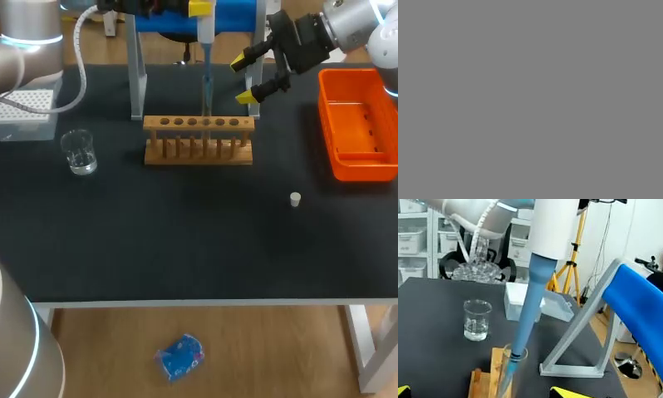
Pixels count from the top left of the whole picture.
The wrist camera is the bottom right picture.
Am I right that the surface at (642, 329) is closer to the camera than the surface at (622, 232), or not?
yes
Depth-wise, which is further back, the surface at (637, 235) or the surface at (548, 253)?
the surface at (637, 235)
which one closer to camera, the surface at (508, 290) or the surface at (616, 354)?
the surface at (508, 290)
Please tell me the depth of the surface at (419, 371) as seen from the camera. Answer in mm.
around 320 mm
